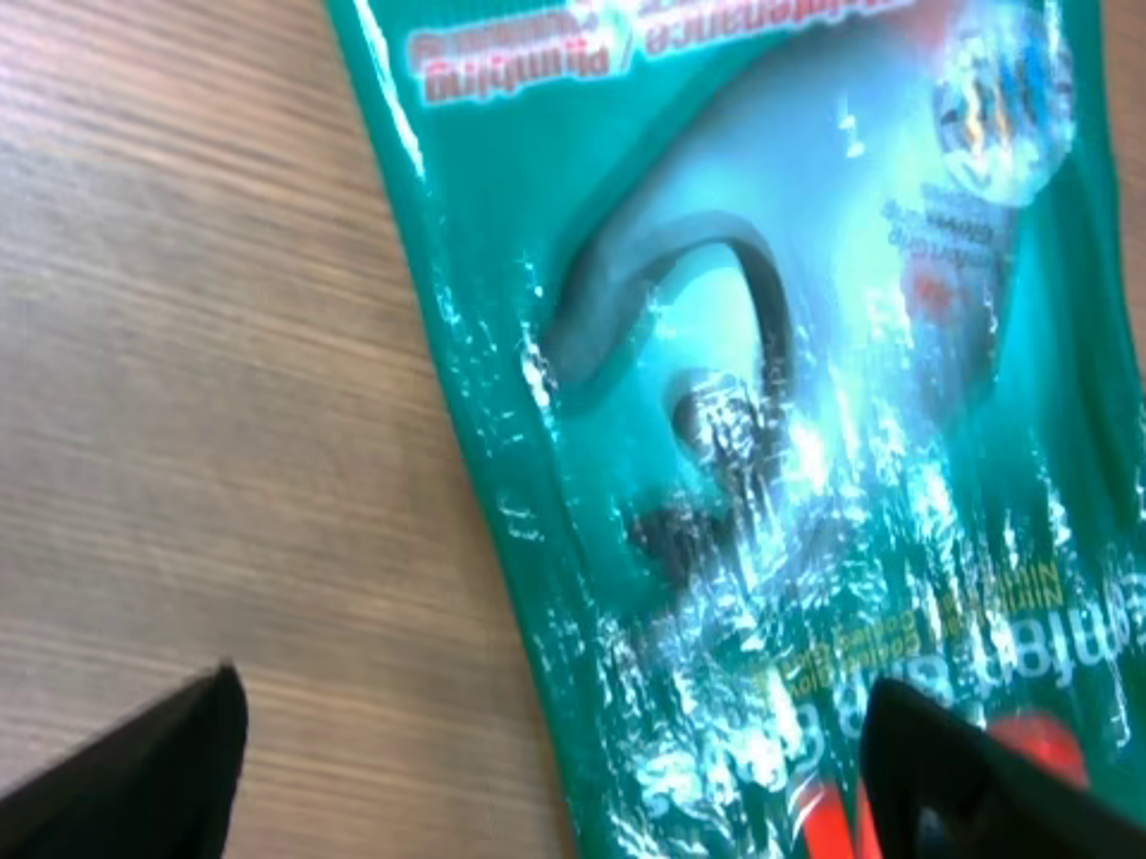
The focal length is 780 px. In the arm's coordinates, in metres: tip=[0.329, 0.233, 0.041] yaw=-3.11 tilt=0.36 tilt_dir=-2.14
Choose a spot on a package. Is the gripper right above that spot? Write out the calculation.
Package: at (755, 204)
Where the gripper would land: (498, 581)
Gap right in the image ~ 0.047 m
Gap up in the image ~ 0.069 m
Image right, in the arm's axes = (cos(yaw), sin(yaw)) = (cos(-3.11), sin(-3.11)) = (-1.000, -0.032)
Image up, in the arm's axes = (-sin(yaw), cos(yaw)) = (0.032, -1.000)
Move = gap right * image right + gap up * image up = 0.047 * (-1.000, -0.032) + 0.069 * (0.032, -1.000) = (-0.045, -0.071) m
New position = tip + move = (0.329, 0.233) + (-0.045, -0.071) = (0.284, 0.162) m
Distance to move = sqrt((-0.045)**2 + (-0.071)**2) = 0.084 m
Lined up (within 0.02 m)? 0.084 >= 0.02, so no
